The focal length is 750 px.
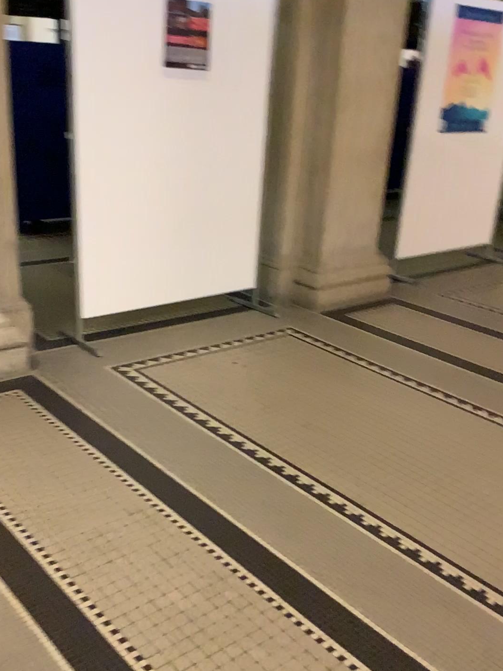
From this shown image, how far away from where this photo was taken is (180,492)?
2.63 metres

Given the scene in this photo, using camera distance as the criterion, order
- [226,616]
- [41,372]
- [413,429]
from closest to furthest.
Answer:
[226,616] < [413,429] < [41,372]

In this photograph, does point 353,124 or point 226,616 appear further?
point 353,124

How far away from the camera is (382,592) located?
2.19m

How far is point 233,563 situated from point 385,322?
2.58 metres

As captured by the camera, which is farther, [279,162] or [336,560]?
[279,162]

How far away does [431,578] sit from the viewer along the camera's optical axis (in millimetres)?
2274

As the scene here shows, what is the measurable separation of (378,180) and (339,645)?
3.39 m

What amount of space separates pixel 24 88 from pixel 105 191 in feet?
2.11

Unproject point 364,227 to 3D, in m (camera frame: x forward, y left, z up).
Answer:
(4.89, -0.73, 0.70)

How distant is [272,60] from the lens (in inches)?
174

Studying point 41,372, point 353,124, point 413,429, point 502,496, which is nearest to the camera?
point 502,496

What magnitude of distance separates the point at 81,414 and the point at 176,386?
1.68 feet

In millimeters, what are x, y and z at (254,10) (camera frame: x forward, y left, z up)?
(4130, -16, 1759)

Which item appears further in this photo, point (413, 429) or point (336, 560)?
point (413, 429)

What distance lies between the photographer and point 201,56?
12.8 ft

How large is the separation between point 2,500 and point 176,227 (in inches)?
81.3

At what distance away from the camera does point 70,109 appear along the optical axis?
11.7 feet

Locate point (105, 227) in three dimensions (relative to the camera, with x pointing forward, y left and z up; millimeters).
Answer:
(3937, 760, 565)

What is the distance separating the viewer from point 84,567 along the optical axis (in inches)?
87.2

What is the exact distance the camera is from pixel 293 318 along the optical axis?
14.9 feet

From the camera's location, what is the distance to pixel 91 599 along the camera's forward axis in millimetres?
2078

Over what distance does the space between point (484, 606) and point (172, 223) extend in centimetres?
267
